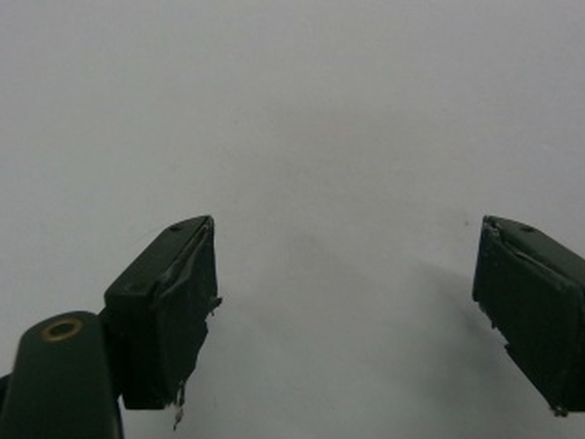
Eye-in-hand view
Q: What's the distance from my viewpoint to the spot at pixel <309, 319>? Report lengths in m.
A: 0.115
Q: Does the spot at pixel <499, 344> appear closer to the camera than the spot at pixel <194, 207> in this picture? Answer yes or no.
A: yes
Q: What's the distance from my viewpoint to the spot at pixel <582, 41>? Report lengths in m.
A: 0.160
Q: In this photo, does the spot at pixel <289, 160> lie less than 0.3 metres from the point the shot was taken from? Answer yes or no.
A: yes
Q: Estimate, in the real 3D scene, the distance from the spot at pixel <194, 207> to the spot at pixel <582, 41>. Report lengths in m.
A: 0.172
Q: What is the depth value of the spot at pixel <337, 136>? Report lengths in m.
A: 0.146
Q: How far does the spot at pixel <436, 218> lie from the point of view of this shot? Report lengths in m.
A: 0.127
